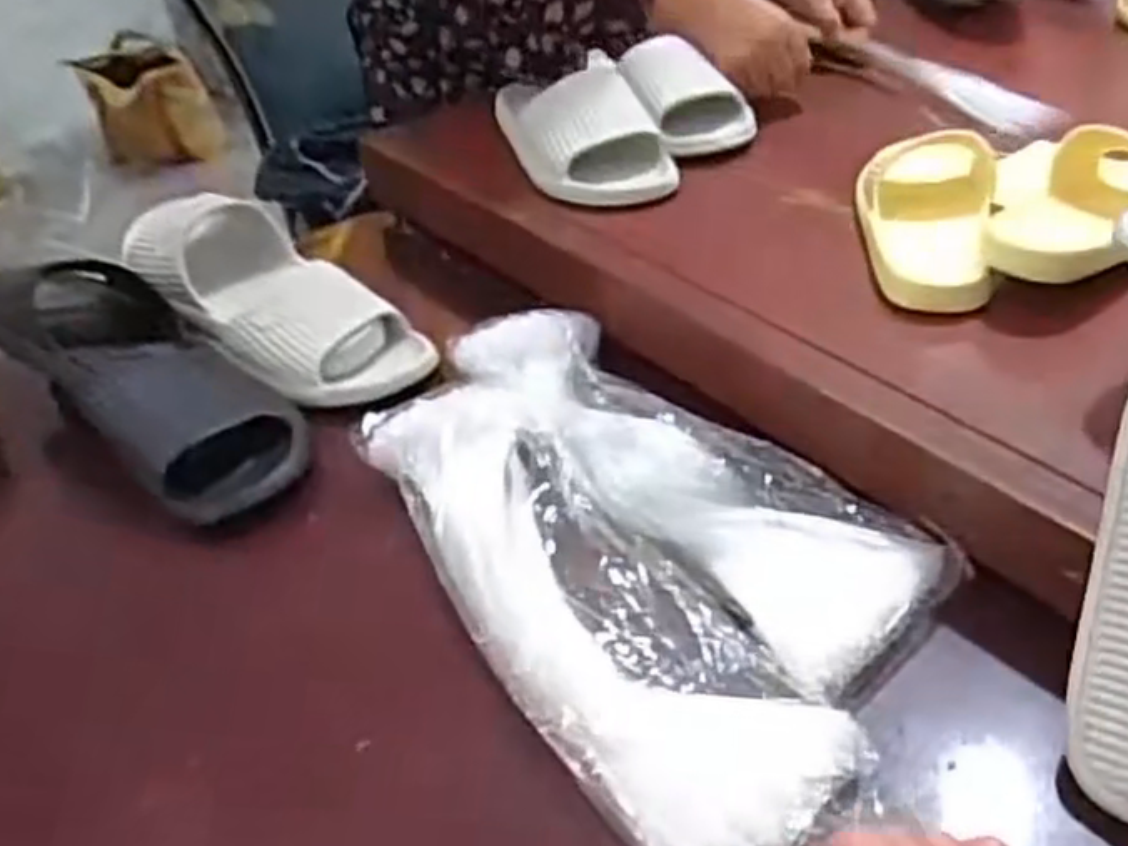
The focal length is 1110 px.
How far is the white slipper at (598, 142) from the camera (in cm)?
99.9
